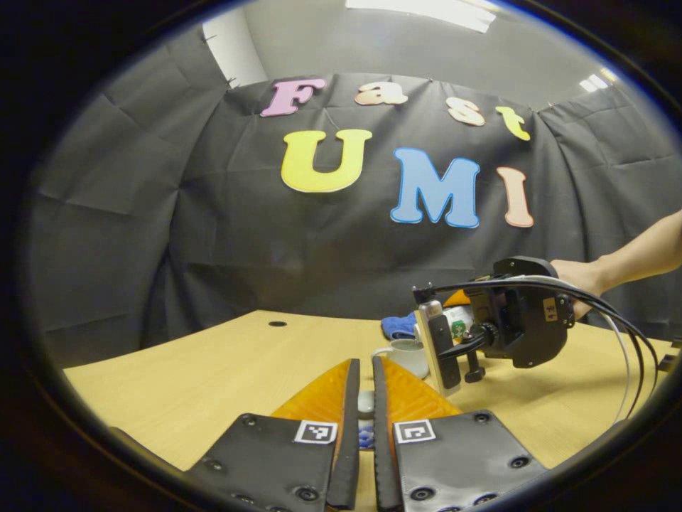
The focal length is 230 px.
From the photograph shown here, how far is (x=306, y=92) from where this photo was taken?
0.83 meters

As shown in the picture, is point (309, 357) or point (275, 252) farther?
point (275, 252)

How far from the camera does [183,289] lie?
0.71 m

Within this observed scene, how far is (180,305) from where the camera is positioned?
2.299 feet

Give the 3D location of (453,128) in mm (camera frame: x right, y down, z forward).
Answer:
(483, -653, 756)

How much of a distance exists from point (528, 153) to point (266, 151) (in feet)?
4.09

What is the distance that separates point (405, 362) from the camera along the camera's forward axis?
32.5 centimetres

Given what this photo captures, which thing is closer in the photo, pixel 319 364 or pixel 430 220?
pixel 319 364

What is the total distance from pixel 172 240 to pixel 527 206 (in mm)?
1508

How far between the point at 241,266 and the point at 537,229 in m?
1.24

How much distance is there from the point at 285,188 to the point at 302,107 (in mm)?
509

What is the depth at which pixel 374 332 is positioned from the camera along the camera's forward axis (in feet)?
2.00

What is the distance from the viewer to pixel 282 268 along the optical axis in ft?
2.50

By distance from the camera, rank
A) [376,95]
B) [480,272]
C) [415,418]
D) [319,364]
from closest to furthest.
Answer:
[415,418]
[319,364]
[480,272]
[376,95]

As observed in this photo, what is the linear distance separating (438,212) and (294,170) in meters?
0.55

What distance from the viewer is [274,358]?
404 millimetres

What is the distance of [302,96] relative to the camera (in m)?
0.83

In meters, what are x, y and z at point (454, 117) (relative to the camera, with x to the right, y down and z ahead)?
(0.507, -0.741, 0.760)

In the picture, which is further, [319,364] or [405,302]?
[405,302]

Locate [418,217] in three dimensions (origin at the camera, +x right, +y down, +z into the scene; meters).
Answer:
(0.271, -0.153, 0.746)

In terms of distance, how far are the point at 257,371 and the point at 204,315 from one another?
54.2 cm

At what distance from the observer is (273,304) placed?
2.564 feet

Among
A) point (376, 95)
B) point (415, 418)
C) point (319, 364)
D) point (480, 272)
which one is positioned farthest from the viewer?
point (376, 95)
